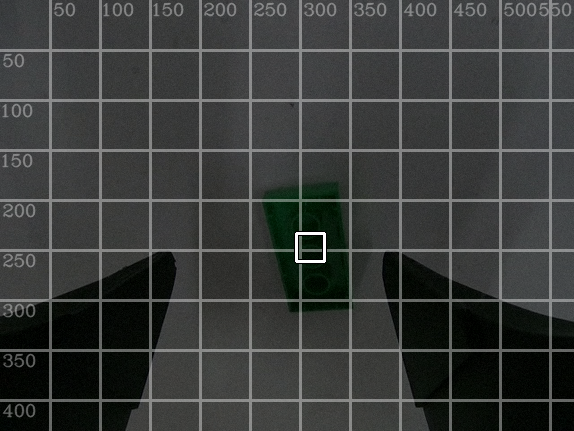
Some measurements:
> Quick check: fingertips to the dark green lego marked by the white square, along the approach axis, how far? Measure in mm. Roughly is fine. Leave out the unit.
10
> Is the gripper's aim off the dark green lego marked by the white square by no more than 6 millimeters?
no
